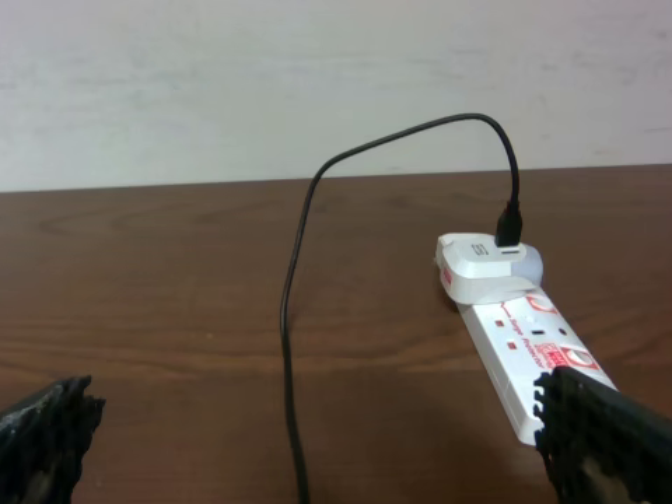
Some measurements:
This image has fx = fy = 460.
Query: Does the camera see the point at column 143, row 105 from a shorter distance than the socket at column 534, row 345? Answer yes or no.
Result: No.
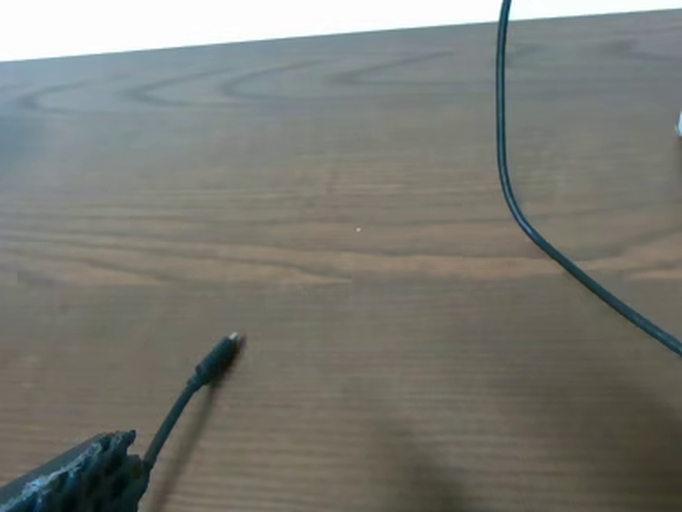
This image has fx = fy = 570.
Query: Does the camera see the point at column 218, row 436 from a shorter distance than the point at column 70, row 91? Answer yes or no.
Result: Yes.
